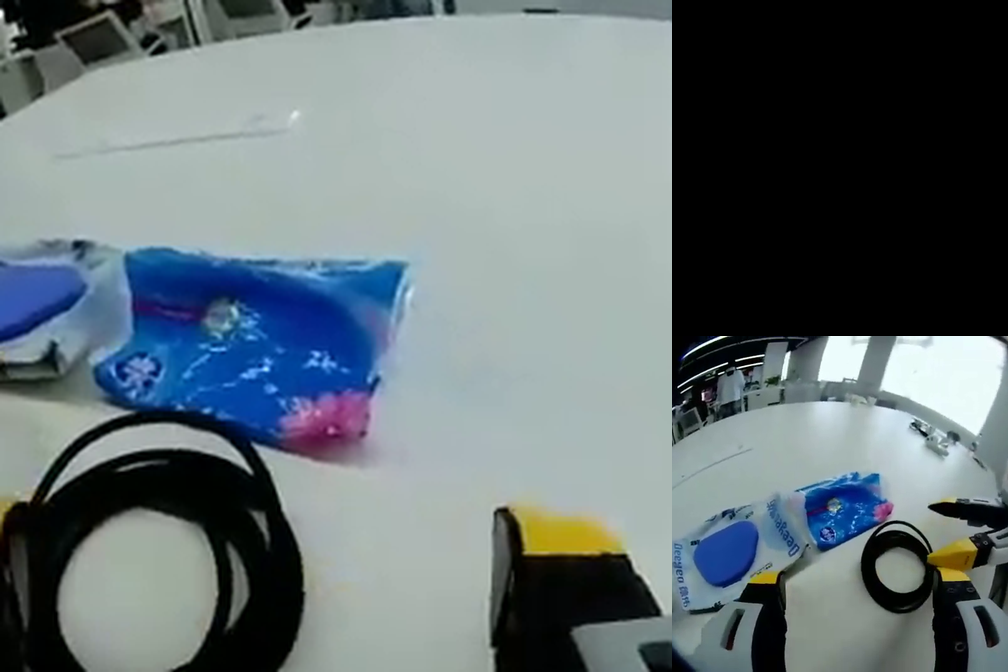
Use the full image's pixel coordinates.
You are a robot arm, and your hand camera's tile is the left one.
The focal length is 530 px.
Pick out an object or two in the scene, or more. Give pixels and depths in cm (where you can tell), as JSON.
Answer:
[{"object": "cable", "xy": [279, 578]}, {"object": "packet", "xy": [257, 344], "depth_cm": 22.1}]

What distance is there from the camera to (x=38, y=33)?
2613 millimetres

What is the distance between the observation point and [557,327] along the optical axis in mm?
217

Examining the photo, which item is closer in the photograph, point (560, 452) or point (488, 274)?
point (560, 452)

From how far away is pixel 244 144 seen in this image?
0.442m

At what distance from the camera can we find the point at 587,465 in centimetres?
16.6

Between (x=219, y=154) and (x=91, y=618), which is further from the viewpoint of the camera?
(x=219, y=154)

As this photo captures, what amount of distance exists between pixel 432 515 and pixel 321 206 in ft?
0.717

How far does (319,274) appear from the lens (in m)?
0.229

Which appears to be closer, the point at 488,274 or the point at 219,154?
the point at 488,274

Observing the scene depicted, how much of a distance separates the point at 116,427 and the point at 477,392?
0.462 feet

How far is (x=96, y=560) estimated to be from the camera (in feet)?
0.528

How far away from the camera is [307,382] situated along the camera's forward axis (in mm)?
204

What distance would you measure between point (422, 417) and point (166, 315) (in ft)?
0.408

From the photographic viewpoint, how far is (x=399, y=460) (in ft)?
0.599

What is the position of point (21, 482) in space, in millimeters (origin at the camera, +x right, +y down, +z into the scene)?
(-129, 66, 189)

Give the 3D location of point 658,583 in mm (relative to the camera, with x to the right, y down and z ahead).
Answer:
(102, 78, 129)

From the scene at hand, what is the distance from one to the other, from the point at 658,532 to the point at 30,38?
12.502 ft
